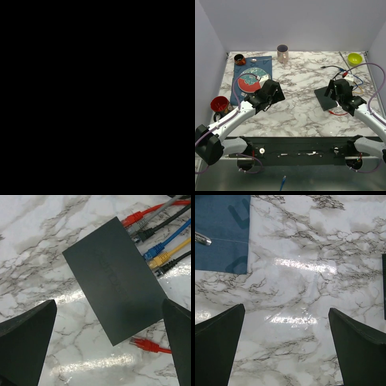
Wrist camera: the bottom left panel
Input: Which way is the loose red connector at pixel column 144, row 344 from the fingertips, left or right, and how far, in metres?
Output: Just about 0.047 m right.
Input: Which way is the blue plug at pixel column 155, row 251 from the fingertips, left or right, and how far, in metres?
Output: Just about 0.063 m right.
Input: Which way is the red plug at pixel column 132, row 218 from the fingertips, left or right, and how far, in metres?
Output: Just about 0.032 m right.
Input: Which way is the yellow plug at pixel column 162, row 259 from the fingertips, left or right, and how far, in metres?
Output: Just about 0.073 m right.
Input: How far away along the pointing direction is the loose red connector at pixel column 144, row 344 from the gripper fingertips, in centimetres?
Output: 2.0 cm or so.
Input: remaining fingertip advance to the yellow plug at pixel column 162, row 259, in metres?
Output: The yellow plug at pixel column 162, row 259 is 0.112 m ahead.
